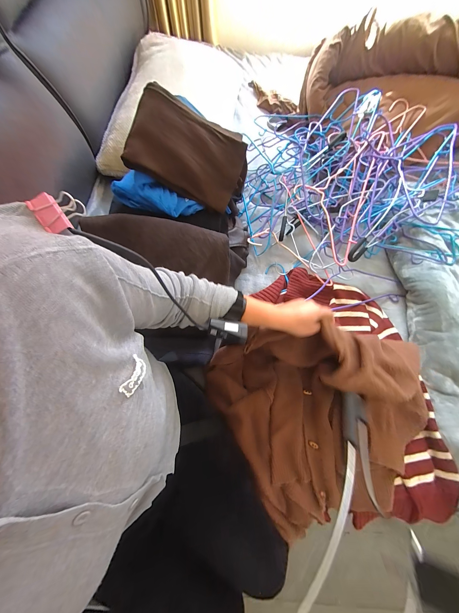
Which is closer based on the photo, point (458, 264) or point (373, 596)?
point (458, 264)

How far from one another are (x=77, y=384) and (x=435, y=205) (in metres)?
0.935

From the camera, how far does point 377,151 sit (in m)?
0.657

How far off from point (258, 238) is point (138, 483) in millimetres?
632

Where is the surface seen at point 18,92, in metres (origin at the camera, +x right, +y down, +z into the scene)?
(-0.465, -0.470, 0.497)

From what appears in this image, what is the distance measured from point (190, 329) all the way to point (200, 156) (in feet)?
1.371

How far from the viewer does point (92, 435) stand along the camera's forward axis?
0.202m

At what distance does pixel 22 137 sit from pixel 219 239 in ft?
1.574

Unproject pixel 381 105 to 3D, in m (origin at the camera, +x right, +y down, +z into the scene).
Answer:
(0.473, -0.623, 0.702)

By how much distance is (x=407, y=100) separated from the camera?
0.692 meters

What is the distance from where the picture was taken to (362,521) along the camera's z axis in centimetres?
49.7

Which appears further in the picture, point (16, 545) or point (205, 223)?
point (205, 223)

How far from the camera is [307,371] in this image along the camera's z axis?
1.885ft

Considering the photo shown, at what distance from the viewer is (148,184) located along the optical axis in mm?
536

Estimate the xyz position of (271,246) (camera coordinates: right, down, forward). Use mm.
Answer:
(136, -193, 731)

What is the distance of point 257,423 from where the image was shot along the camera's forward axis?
19.81 inches

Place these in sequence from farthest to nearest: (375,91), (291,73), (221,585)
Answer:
(291,73), (375,91), (221,585)

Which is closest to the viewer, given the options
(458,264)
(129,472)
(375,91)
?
(129,472)

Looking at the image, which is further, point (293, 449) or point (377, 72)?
point (377, 72)

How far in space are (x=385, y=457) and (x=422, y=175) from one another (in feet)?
2.578

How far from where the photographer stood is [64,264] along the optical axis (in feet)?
0.625

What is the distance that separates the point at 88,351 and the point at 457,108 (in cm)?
111.8

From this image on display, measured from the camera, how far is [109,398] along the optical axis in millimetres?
217
